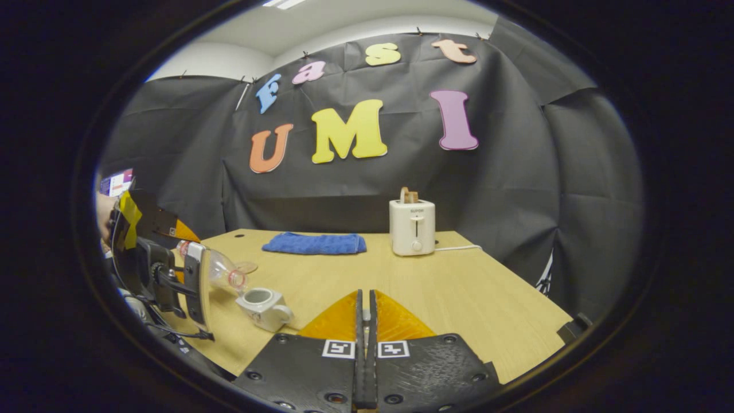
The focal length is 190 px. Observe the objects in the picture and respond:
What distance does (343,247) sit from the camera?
1.748 feet

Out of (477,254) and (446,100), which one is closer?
(477,254)

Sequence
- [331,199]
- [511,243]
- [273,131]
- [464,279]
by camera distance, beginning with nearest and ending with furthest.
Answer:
[464,279]
[511,243]
[331,199]
[273,131]

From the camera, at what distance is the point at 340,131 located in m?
0.73

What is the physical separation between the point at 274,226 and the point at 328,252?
50.1 cm

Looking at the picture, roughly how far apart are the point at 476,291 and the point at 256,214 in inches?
40.78

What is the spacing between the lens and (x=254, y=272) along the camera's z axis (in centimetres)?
36.1

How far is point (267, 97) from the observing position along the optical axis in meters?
0.85

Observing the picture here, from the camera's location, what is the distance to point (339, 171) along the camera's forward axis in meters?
0.74

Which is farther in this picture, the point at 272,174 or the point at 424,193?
the point at 272,174

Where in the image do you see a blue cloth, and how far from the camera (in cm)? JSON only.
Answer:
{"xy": [314, 243], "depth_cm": 57.1}

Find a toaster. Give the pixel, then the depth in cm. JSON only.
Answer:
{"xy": [412, 227], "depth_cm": 46.8}

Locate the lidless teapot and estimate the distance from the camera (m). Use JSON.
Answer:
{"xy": [261, 306], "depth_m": 0.163}

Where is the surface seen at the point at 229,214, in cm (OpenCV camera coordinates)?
(-89.4, 2.1, 91.1)

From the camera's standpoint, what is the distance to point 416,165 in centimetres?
64.3

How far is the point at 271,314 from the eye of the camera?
168 millimetres

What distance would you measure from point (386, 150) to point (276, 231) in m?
0.67

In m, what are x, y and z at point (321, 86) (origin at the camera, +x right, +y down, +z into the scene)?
(-0.253, -0.753, 0.733)

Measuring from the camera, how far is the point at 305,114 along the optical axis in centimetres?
77.5

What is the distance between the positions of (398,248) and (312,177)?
0.53 m
